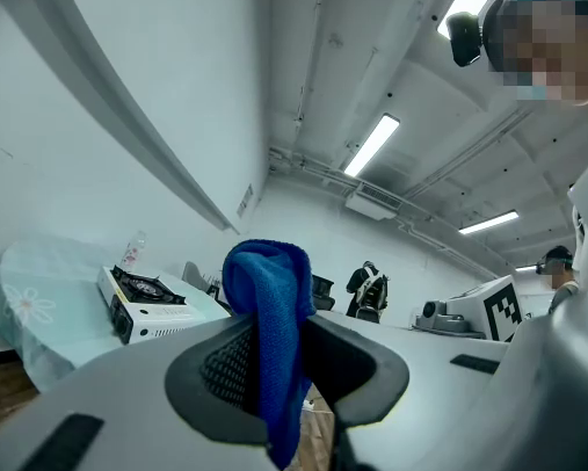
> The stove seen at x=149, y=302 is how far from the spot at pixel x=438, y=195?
Around 440.5 cm.
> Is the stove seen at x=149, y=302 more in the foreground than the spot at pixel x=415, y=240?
Yes.
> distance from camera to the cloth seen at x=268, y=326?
Maybe 8.1 cm.
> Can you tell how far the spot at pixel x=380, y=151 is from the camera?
That's 257.4 cm.
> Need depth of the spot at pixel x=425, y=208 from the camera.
About 353.0 cm from the camera.
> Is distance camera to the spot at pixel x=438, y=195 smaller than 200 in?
Yes.
